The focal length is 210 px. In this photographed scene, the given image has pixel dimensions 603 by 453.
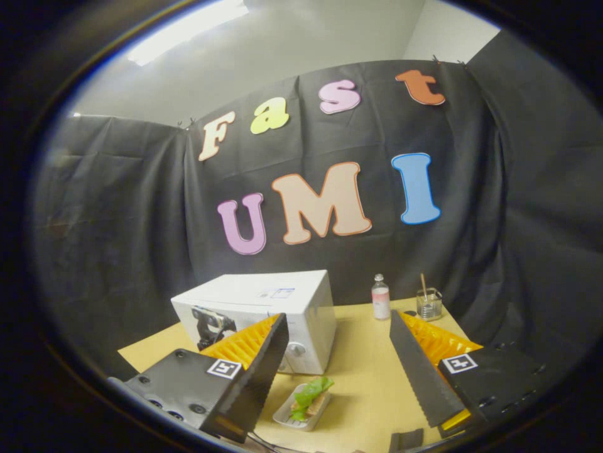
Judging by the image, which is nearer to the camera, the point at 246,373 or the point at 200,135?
the point at 246,373

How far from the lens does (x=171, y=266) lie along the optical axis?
0.955 metres

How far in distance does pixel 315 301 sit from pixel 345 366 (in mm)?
237

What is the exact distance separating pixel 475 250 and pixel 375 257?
0.443 meters

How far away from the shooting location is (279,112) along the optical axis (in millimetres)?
846

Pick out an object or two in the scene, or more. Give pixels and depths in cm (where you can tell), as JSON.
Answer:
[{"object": "ceiling strip lamp", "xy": [184, 27]}, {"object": "sandwich", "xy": [308, 397]}, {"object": "tabletop", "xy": [365, 377], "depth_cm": 33.9}]

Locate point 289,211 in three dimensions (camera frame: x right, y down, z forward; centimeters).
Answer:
(-5.2, -7.2, 83.5)

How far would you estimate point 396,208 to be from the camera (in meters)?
0.694

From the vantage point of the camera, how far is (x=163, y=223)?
95.7cm

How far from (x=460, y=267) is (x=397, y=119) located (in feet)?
2.479

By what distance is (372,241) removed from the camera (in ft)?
2.417

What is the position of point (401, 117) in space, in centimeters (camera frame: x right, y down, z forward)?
(38.8, -52.2, 64.5)

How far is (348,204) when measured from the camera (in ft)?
2.461

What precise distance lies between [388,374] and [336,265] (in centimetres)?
52.3

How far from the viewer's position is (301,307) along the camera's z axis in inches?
14.53

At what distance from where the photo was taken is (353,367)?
38.9 centimetres

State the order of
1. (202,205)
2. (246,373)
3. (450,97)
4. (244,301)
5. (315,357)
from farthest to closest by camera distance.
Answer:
(202,205), (450,97), (244,301), (315,357), (246,373)

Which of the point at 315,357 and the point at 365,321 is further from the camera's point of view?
the point at 365,321
